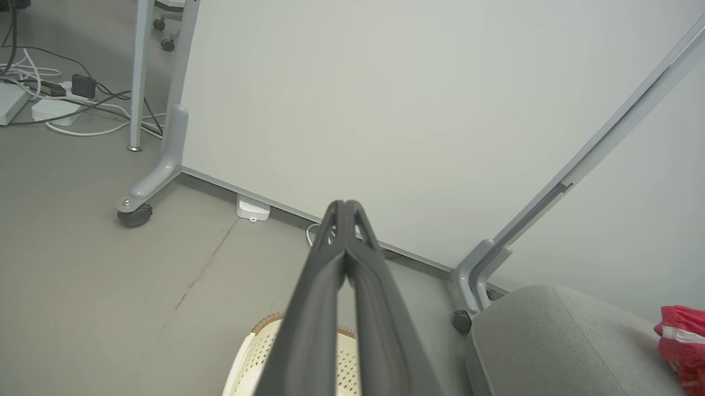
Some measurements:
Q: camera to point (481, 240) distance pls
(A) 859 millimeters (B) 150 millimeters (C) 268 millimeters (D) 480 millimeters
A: (A) 859 millimeters
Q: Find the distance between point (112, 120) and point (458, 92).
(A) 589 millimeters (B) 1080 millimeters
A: (B) 1080 millimeters
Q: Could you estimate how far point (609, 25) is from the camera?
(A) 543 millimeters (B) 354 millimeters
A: (A) 543 millimeters
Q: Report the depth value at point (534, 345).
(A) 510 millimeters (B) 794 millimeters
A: (A) 510 millimeters
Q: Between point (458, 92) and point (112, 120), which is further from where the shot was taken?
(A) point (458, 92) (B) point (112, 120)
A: (B) point (112, 120)
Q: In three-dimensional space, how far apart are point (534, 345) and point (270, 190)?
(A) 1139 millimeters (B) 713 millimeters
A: (B) 713 millimeters
